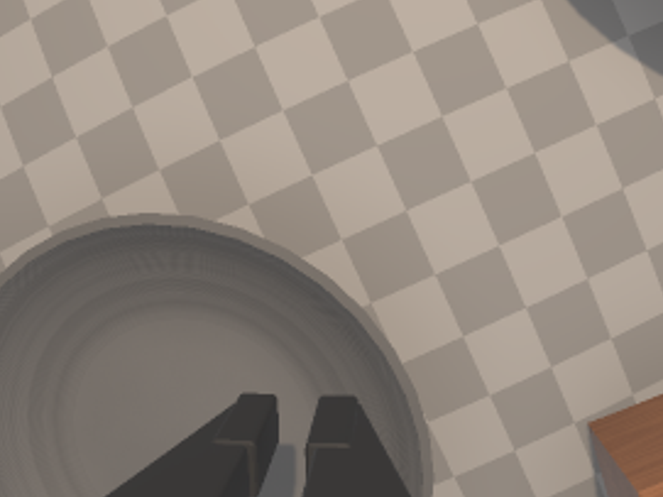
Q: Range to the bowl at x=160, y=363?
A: That's 0.225 metres.
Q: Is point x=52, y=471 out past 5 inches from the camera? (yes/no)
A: Yes.
